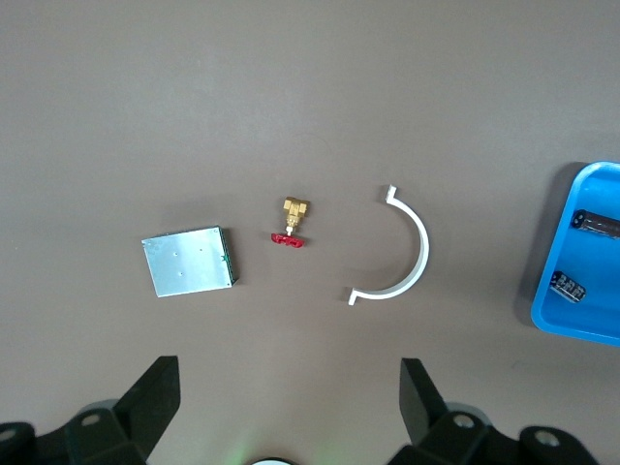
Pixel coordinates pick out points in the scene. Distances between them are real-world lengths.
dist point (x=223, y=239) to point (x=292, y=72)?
Approximately 27.4 centimeters
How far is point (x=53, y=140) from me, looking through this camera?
Approximately 60.8 centimeters
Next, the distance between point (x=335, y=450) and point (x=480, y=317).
Approximately 36.0 centimeters
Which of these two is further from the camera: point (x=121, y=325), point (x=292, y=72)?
Point (x=121, y=325)
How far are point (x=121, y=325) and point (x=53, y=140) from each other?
Approximately 33.2 centimeters
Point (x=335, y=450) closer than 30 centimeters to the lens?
No
